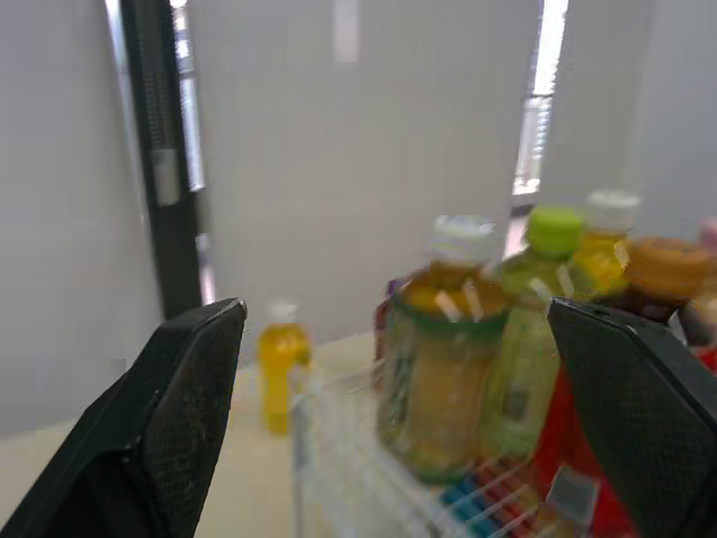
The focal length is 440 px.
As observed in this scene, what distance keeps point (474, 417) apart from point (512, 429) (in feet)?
0.135

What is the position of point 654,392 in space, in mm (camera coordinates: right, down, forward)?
(46, 19, 68)

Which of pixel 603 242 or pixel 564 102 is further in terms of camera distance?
pixel 564 102

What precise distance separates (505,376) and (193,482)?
0.218 metres

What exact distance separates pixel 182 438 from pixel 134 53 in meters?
0.615

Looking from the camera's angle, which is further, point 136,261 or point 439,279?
point 136,261

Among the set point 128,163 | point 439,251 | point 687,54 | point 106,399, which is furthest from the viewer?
point 687,54

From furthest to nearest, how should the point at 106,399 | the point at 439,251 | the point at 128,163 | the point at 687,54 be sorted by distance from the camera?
the point at 687,54 > the point at 128,163 > the point at 439,251 > the point at 106,399

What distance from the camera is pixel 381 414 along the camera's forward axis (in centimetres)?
25.1

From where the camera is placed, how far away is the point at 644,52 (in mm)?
844

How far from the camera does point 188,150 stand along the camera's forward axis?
62.5 centimetres

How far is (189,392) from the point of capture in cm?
7.0

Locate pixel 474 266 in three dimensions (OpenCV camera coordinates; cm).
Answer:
(5.8, -0.2, 22.6)

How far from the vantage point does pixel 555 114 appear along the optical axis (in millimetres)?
979

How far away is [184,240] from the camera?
680 mm

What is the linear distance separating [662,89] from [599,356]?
999 millimetres

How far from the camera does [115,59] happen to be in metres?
0.552

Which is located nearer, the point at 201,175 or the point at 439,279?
the point at 439,279

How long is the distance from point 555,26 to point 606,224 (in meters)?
0.876

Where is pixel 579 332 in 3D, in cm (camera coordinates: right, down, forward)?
(4.5, 1.2, 8.9)

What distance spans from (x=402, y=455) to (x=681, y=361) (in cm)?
20.1

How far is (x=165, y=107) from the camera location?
586 millimetres

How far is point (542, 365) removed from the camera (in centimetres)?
25.0
